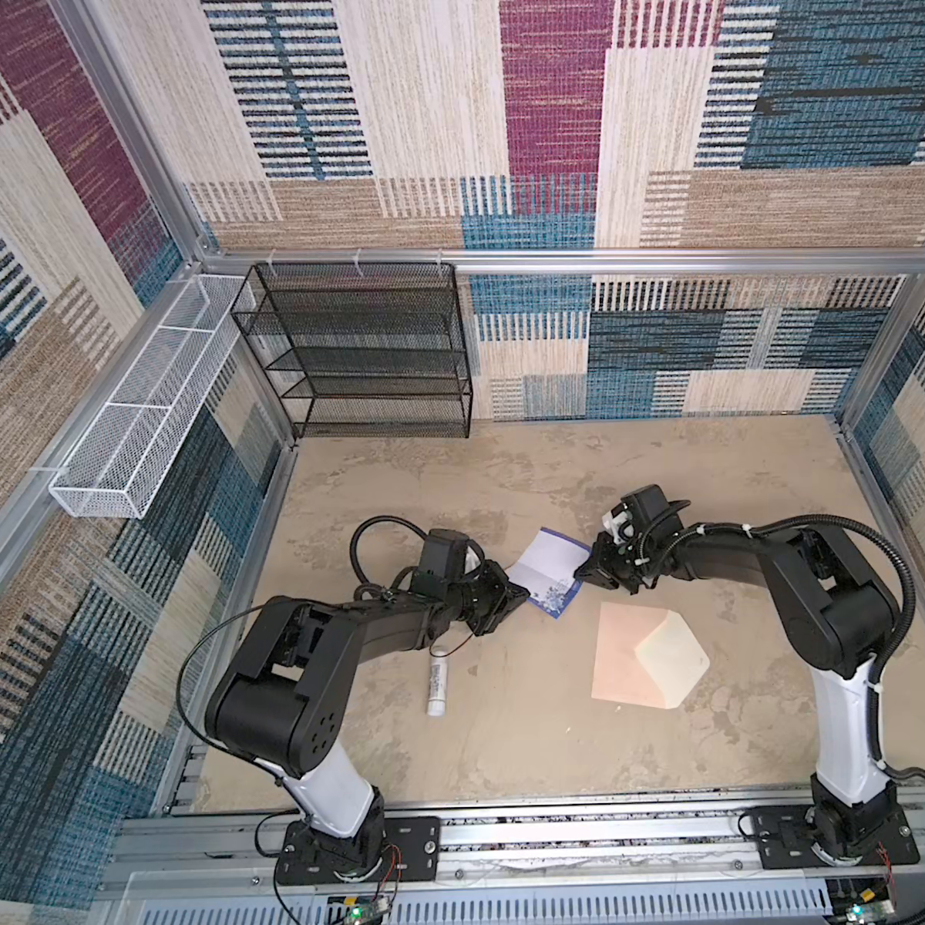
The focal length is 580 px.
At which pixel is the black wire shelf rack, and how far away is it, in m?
(354, 348), 1.116 m
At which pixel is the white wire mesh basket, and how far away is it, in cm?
(182, 358), 84.9 cm
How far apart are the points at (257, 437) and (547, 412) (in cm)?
58.3
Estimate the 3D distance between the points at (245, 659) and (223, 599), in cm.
62.0
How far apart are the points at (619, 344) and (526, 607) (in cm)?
53.1
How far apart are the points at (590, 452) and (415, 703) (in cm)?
57.1
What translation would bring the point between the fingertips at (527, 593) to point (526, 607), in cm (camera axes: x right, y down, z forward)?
-0.1, 2.1, -1.1
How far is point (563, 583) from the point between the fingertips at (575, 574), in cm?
2.6
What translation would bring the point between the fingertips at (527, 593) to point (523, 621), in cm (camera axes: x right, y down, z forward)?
-0.7, 4.8, 0.8
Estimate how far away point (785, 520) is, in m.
0.60
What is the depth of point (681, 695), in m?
0.87
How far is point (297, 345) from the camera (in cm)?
109.4
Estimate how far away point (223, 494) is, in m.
1.02
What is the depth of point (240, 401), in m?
1.09
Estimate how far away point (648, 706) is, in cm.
86.3
